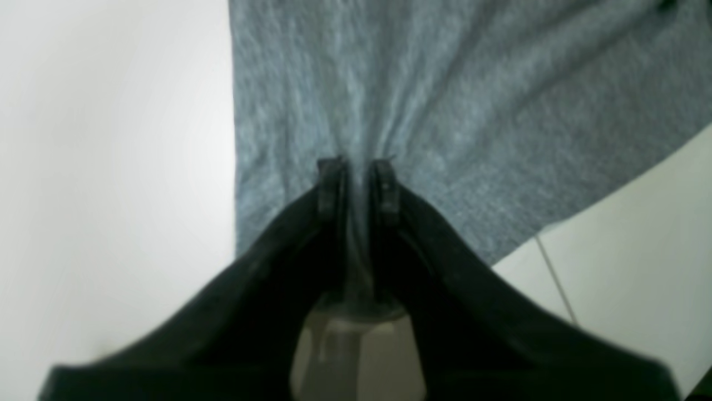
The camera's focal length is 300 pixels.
**State how much farther from the camera pixel (x=588, y=260) is than pixel (x=235, y=207). [mm] No need to be exact. Number only.**
22

